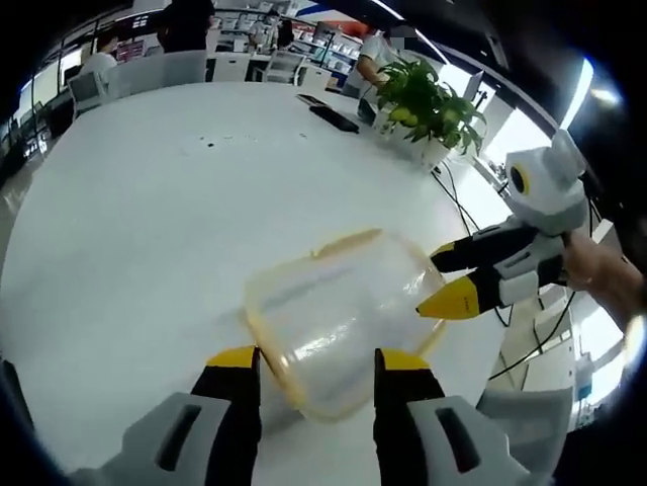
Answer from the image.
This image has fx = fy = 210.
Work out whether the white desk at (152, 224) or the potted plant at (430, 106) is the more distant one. the potted plant
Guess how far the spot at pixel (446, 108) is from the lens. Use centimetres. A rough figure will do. 42 cm
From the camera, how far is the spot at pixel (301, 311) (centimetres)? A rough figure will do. 18 cm
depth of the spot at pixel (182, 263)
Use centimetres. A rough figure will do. 18 cm
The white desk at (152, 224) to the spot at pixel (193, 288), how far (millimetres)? 102 mm
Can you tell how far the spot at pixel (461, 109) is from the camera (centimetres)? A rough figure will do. 40 cm
